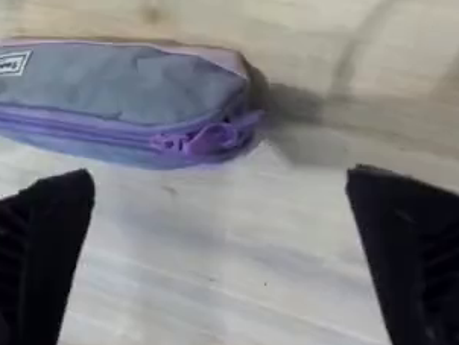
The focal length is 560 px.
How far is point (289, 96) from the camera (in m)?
0.38
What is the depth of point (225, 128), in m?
0.34
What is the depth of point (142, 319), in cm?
46.1
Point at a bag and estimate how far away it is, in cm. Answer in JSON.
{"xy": [96, 99], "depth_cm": 32.6}
